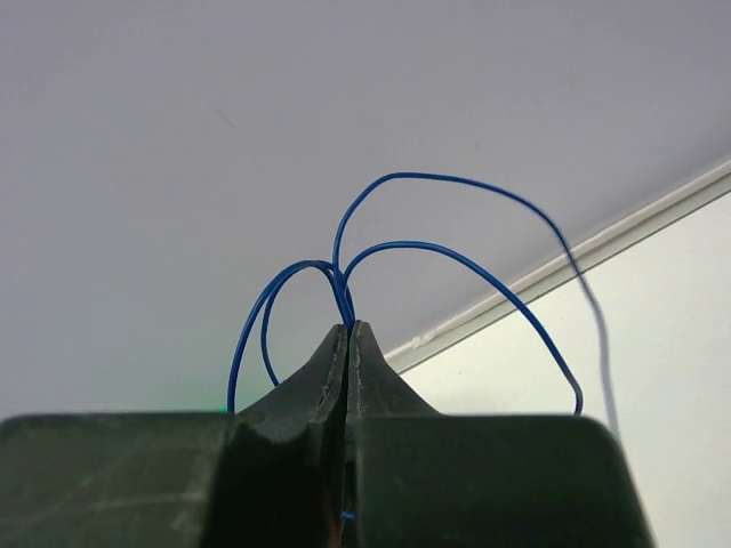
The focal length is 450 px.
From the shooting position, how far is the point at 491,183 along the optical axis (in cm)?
42.9

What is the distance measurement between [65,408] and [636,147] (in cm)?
72.0

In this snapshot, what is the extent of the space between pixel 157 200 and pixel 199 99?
0.103 meters

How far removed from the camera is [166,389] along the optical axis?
0.571 meters

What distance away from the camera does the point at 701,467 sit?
30.0 cm

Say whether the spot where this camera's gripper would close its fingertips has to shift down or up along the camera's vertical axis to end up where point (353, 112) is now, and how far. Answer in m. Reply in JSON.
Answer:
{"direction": "up", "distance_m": 0.155}

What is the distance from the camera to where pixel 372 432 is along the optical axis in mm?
33

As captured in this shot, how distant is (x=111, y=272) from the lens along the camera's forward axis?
0.446m

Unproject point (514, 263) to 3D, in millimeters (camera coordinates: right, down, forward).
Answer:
(162, -15, 496)

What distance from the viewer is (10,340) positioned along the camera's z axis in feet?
1.602

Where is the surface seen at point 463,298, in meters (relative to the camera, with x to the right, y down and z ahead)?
(0.110, 0.025, 0.523)

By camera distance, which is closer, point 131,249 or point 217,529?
point 217,529

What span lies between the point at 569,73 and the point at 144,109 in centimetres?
34.5

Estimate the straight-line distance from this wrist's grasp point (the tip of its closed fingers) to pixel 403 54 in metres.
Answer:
0.277

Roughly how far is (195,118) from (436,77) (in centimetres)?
19.6

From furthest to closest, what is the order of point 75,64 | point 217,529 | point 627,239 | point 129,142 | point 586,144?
point 627,239 → point 586,144 → point 129,142 → point 75,64 → point 217,529

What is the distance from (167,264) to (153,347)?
5.06 inches

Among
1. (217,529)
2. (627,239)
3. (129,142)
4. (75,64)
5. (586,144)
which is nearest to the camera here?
(217,529)

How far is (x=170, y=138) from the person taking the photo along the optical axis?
0.368 meters

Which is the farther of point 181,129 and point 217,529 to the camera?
point 181,129

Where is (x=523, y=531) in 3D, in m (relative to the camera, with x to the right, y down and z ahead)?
(0.010, 0.016, 0.029)

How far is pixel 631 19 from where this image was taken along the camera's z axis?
1.141 ft

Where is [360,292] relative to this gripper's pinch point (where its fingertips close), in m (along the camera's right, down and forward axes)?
(-0.003, -0.002, 0.352)

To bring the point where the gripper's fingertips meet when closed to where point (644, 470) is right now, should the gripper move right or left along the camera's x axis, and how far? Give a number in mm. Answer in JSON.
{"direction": "right", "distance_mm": 203}

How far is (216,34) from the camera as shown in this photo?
0.324 metres

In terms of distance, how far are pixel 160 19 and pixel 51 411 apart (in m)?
0.510
